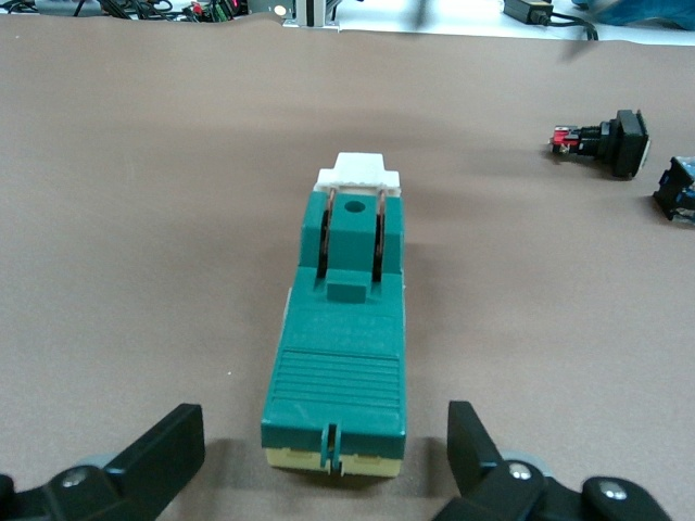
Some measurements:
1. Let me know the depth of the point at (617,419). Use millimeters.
159mm
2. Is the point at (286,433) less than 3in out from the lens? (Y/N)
N
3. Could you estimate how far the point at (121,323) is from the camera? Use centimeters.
18.4cm
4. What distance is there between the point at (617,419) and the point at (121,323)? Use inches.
8.1in
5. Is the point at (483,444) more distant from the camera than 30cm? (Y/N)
N
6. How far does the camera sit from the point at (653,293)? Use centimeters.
21.4cm
